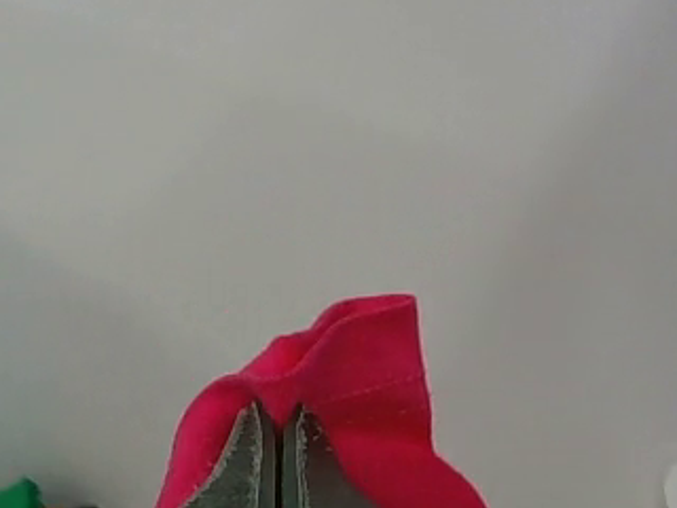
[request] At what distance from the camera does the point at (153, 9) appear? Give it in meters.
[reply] about 0.600 metres
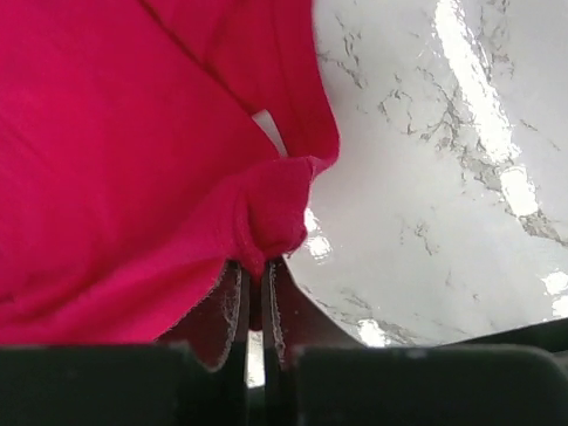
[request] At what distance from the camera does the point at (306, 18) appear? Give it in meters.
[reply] about 0.191 metres
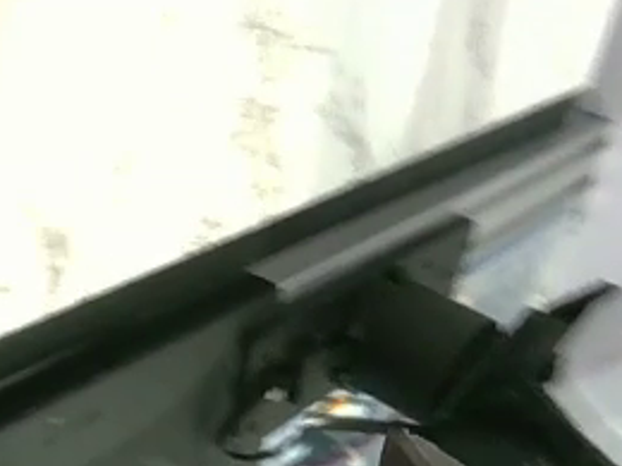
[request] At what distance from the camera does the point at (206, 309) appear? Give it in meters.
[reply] about 0.387 metres
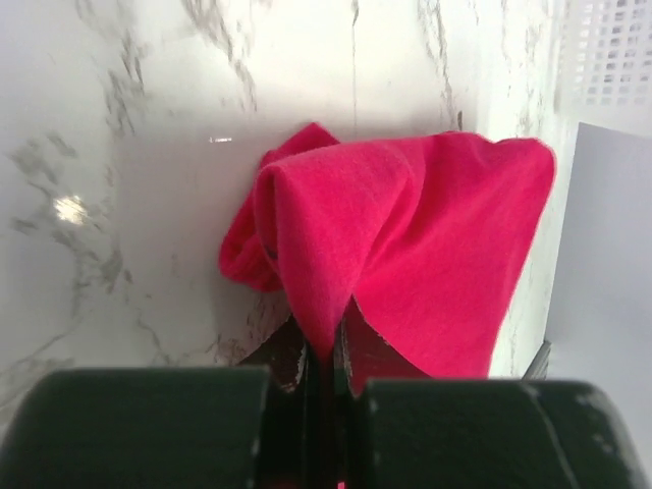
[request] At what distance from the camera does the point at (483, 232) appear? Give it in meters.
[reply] about 0.208 metres
